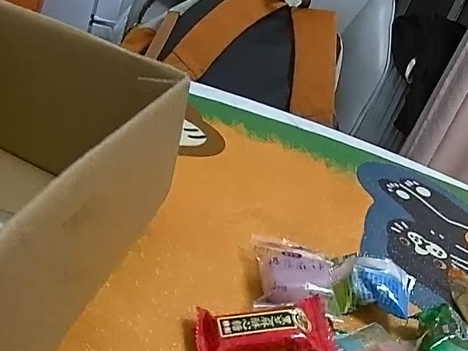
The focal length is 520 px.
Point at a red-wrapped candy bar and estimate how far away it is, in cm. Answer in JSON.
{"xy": [299, 326], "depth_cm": 26.1}
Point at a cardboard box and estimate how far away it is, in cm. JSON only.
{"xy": [54, 125], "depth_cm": 29.1}
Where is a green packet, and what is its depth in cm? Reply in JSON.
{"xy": [447, 345], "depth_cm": 28.5}
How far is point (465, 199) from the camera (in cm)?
54.3
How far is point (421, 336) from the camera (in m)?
0.306
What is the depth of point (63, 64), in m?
0.270
